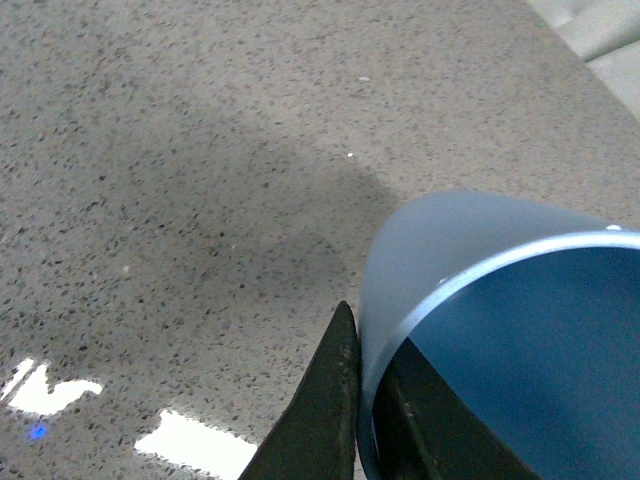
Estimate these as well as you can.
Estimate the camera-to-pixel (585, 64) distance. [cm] Roughly 34.5 cm
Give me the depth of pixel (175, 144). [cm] Roughly 18.8 cm
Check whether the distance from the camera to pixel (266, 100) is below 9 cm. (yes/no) No
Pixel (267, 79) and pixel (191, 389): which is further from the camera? Pixel (267, 79)
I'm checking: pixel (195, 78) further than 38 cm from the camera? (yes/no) No
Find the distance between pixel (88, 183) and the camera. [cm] Roughly 17.1 cm
